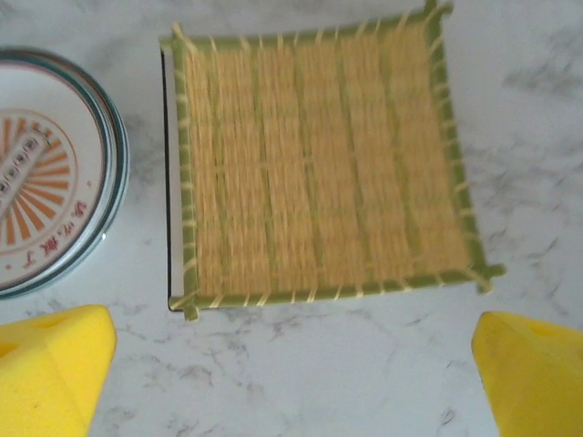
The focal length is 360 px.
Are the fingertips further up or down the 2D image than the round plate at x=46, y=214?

Down

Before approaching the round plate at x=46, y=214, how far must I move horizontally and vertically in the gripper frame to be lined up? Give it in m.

Left by 0.185 meters, down by 0.055 meters

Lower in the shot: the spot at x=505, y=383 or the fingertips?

The spot at x=505, y=383

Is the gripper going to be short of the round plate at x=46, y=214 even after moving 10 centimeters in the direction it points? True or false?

True

